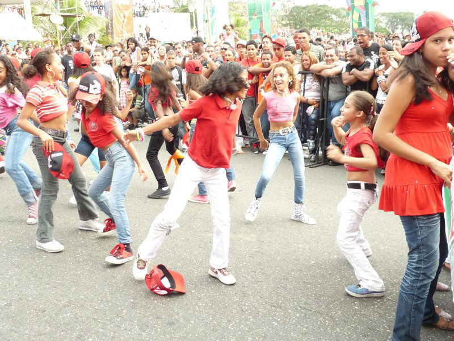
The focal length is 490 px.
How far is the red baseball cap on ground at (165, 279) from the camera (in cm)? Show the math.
Edge pixels: (144, 279), (184, 279)
True size: about 30.5 cm
Size in the image = 184 - 144 = 40 px
Distance from the camera = focal length * true size / size in the image = 490 * 30.5 / 40 = 373.6 cm
